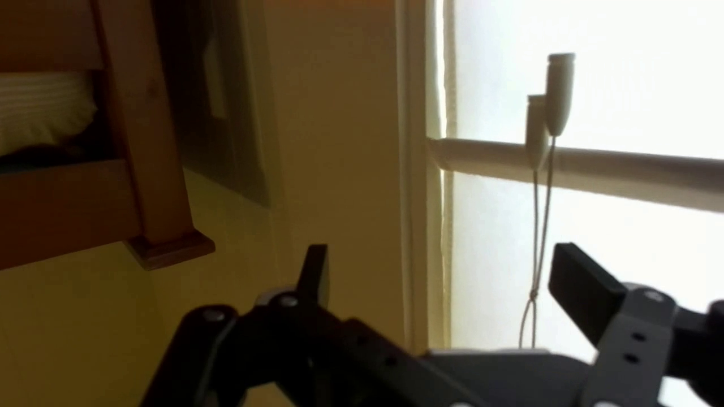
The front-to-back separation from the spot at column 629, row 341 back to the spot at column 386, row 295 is 0.193 metres.
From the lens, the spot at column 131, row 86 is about 0.348 metres away.
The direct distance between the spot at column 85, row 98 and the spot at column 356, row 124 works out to 0.288 metres.
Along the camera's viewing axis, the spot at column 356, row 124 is 0.265 metres out.
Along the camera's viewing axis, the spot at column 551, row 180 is 0.183 metres out.
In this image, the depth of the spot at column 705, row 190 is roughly 0.143 metres.
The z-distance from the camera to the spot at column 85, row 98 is 0.388 metres.
